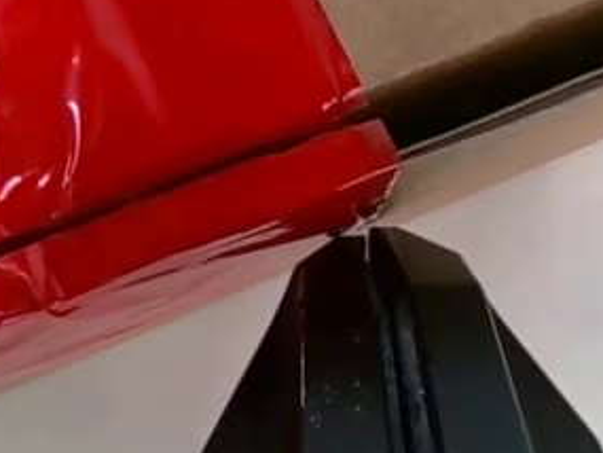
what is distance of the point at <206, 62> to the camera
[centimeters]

It's 7.0 cm away.

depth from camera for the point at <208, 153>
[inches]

About 2.7 in.

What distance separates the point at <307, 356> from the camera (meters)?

I'd estimate 0.068 m.

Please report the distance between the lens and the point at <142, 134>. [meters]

Looks like 0.068 m.

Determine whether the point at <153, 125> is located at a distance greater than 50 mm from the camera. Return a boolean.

True

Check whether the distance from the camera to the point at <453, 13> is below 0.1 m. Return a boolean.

True

